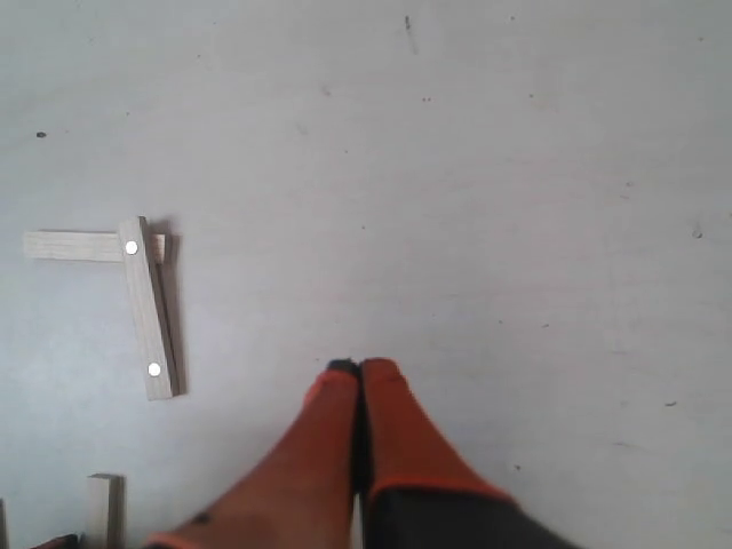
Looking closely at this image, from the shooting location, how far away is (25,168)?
0.391m

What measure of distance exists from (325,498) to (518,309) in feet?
0.753

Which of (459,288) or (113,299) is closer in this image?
(459,288)

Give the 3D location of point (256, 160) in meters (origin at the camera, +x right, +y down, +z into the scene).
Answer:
(-0.064, -0.054, 0.336)

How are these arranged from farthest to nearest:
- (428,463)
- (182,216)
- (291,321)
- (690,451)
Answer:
(182,216), (291,321), (690,451), (428,463)

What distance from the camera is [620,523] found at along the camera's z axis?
0.261 m

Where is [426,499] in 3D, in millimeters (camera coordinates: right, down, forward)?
(8, 30, 69)

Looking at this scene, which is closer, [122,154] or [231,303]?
[231,303]

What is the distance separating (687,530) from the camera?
0.252 metres

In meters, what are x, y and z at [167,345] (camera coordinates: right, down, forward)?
(-0.118, 0.057, 0.339)

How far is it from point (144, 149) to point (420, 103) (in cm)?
18.0

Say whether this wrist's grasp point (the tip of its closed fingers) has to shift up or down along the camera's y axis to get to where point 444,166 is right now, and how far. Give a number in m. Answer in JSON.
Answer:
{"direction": "up", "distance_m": 0.077}

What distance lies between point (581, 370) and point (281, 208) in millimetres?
182

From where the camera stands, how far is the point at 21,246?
1.263ft

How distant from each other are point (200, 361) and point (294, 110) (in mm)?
159

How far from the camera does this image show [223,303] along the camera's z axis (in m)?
0.334

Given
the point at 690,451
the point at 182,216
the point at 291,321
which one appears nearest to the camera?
the point at 690,451

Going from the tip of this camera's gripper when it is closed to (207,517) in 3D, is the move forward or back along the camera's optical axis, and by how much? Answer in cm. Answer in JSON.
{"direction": "back", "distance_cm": 5.7}

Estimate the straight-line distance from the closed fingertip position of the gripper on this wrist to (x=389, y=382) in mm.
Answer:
19

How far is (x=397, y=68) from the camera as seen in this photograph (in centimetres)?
31.4

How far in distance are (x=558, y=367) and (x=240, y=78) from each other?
0.802 ft

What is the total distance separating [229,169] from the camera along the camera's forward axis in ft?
1.120

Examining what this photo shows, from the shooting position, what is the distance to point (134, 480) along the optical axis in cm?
34.2

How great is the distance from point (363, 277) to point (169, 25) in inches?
8.23

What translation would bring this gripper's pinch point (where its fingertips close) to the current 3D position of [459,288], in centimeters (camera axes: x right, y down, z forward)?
(5.0, -1.2, 17.2)

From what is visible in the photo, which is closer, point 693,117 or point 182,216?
point 693,117

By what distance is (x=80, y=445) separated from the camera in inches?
14.00
